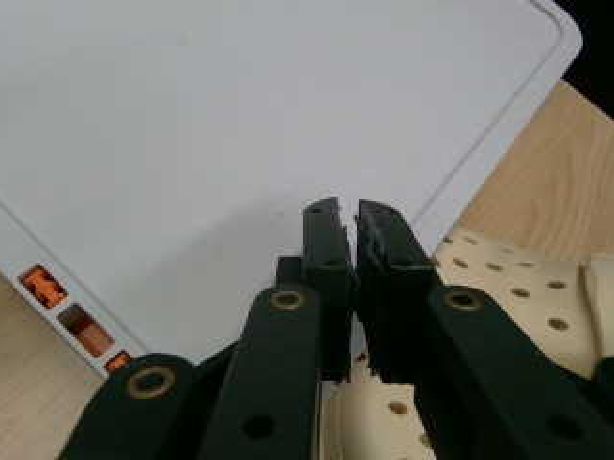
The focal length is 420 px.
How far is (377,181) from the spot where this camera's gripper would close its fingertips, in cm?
2.7

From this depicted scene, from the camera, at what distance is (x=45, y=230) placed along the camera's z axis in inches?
3.78

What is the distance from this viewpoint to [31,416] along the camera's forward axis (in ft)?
0.71

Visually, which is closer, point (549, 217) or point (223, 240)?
point (223, 240)

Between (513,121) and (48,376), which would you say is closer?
(513,121)

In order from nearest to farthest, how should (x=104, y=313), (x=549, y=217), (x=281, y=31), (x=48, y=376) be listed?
(x=104, y=313), (x=281, y=31), (x=48, y=376), (x=549, y=217)

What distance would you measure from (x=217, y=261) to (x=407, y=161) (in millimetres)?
70

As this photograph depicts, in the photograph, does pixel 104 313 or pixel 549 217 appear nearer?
pixel 104 313

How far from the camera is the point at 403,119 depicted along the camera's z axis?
0.469ft

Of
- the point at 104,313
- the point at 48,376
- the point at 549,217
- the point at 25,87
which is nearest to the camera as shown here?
the point at 104,313

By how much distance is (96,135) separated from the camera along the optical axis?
11.1 centimetres

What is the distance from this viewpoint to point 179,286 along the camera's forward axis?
0.325ft

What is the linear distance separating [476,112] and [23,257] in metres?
0.15

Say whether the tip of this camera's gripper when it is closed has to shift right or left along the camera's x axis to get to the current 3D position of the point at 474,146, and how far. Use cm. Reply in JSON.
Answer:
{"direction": "right", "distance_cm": 4.9}

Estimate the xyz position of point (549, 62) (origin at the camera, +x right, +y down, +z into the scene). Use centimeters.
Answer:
(10.5, -7.3, 17.9)

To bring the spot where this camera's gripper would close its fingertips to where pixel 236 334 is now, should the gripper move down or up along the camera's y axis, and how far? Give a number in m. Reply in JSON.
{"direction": "down", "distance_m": 0.022}

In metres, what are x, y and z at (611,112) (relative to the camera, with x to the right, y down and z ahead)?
(0.391, -0.152, 0.531)

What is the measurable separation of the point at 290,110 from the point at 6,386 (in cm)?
21.6

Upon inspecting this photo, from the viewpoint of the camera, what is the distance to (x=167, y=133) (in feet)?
0.39

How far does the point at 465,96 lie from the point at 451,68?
15 millimetres

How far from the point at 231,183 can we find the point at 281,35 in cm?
6.5

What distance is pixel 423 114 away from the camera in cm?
14.7

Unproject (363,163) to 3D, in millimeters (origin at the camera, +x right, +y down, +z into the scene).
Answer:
(18, -21, 130)

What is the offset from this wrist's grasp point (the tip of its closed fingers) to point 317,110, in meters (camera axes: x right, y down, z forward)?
(-0.006, -0.041, 0.024)

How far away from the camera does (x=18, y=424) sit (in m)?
0.21

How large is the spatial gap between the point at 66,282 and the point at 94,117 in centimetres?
4.8

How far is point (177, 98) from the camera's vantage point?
0.12 m
